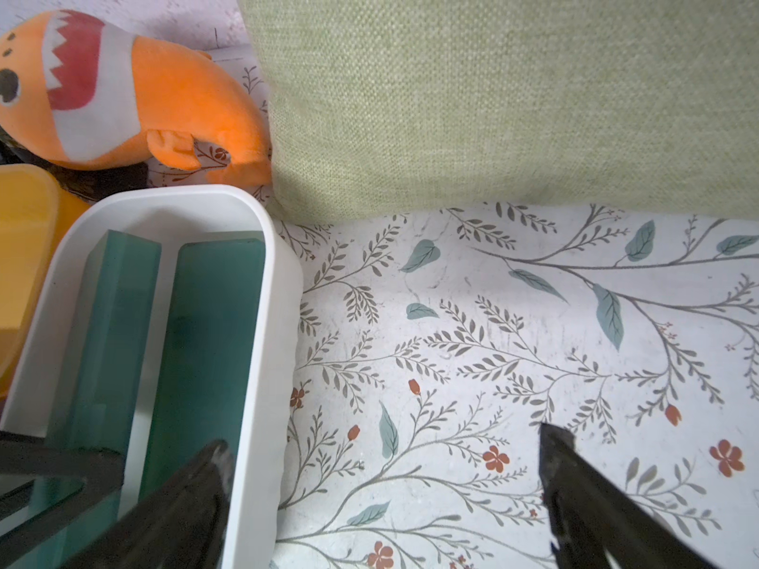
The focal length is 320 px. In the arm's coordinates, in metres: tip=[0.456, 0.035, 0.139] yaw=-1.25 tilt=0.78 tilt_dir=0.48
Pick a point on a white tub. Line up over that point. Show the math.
White tub: pixel (186, 214)
Spot straight below the gripper: (416, 419)
Gap right in the image ≈ -0.150 m
Gap up in the image ≈ 0.123 m
Image right, in the arm's axes = (cos(yaw), sin(yaw)) = (cos(-1.25), sin(-1.25)) = (0.315, -0.949)
Image up, in the arm's axes = (-sin(yaw), cos(yaw)) = (0.949, 0.315)
Move = gap right × image right + gap up × image up = -0.150 × (0.315, -0.949) + 0.123 × (0.949, 0.315) = (0.069, 0.181) m
Goal = tip + move = (0.456, 0.035) + (0.069, 0.181) = (0.525, 0.216) m
Distance to move = √(0.069² + 0.181²) = 0.194 m
Lined up already (within 0.02 m)? 0.194 ≥ 0.02, so no
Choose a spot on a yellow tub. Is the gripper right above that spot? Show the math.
Yellow tub: pixel (21, 224)
Spot straight below the gripper: (416, 419)
Gap right in the image ≈ -0.366 m
Gap up in the image ≈ 0.151 m
Image right, in the arm's axes = (cos(yaw), sin(yaw)) = (cos(-1.25), sin(-1.25)) = (0.315, -0.949)
Image up, in the arm's axes = (-sin(yaw), cos(yaw)) = (0.949, 0.315)
Move = gap right × image right + gap up × image up = -0.366 × (0.315, -0.949) + 0.151 × (0.949, 0.315) = (0.028, 0.395) m
Goal = tip + move = (0.456, 0.035) + (0.028, 0.395) = (0.484, 0.430) m
Distance to move = √(0.028² + 0.395²) = 0.396 m
Lined up (within 0.02 m)? 0.396 ≥ 0.02, so no
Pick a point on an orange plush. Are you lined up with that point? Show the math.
Orange plush: pixel (100, 96)
Spot straight below the gripper: (416, 419)
Gap right in the image ≈ -0.221 m
Gap up in the image ≈ 0.206 m
Image right, in the arm's axes = (cos(yaw), sin(yaw)) = (cos(-1.25), sin(-1.25)) = (0.315, -0.949)
Image up, in the arm's axes = (-sin(yaw), cos(yaw)) = (0.949, 0.315)
Move = gap right × image right + gap up × image up = -0.221 × (0.315, -0.949) + 0.206 × (0.949, 0.315) = (0.126, 0.275) m
Goal = tip + move = (0.456, 0.035) + (0.126, 0.275) = (0.582, 0.310) m
Distance to move = √(0.126² + 0.275²) = 0.302 m
Lined up (within 0.02 m)? 0.302 ≥ 0.02, so no
